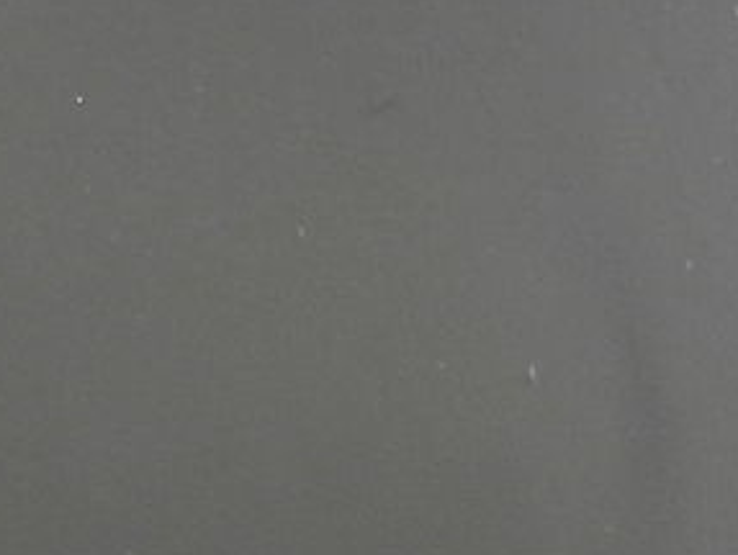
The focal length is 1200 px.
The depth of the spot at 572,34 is 17.7 centimeters.
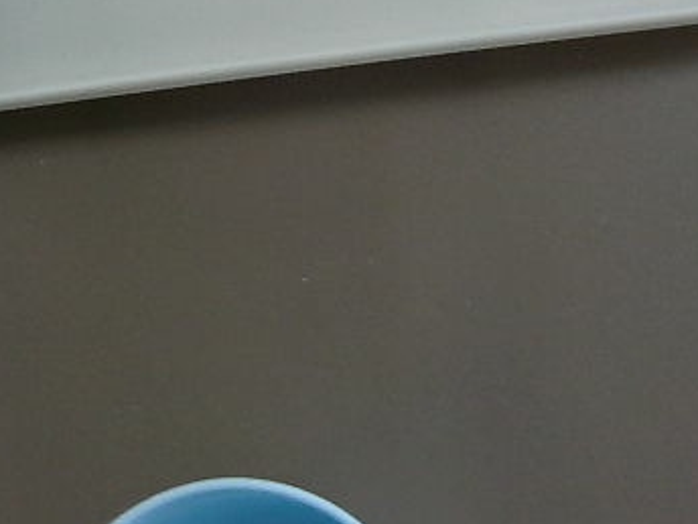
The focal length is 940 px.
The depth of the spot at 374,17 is 28.4 centimeters.
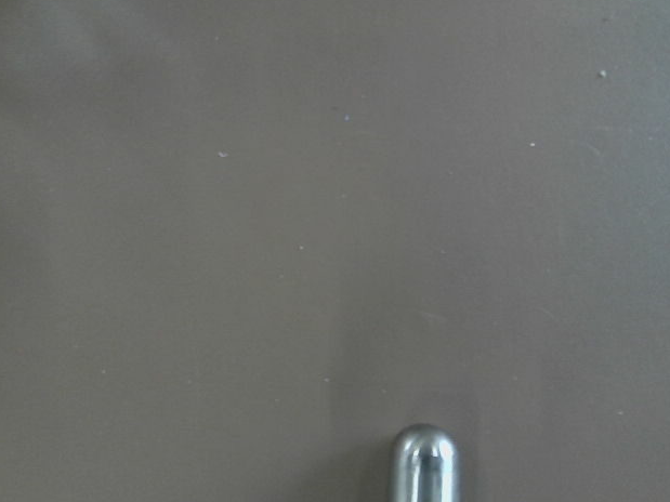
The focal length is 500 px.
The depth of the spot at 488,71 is 20.4 centimeters.
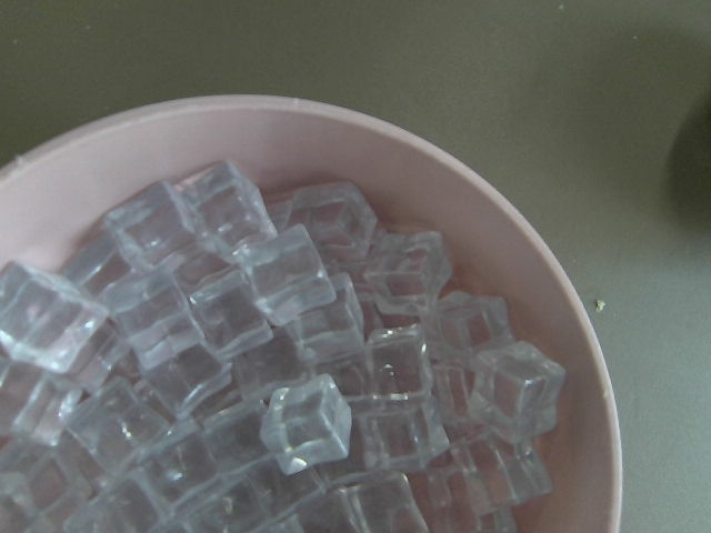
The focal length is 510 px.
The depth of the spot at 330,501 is 17.9 centimeters.
